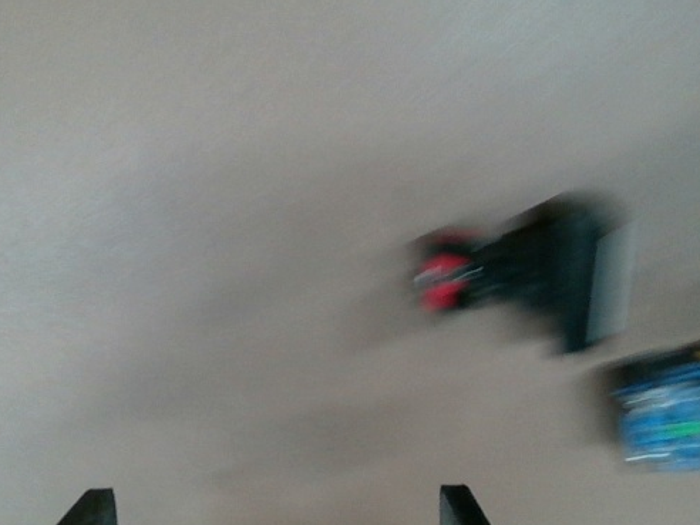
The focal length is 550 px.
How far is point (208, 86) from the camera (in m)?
0.203
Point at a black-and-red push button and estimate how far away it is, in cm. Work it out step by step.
Pixel: (525, 271)
Edge pixels: (423, 238), (629, 284)
Size in pixels = √((629 - 423)² + (284 - 238)²) = 211 px
Actual size ≈ 7.8 cm
Depth = focal length × actual size / size in pixels = 550 × 7.8 / 211 = 20.3 cm
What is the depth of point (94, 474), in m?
0.274
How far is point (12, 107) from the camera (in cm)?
21.7
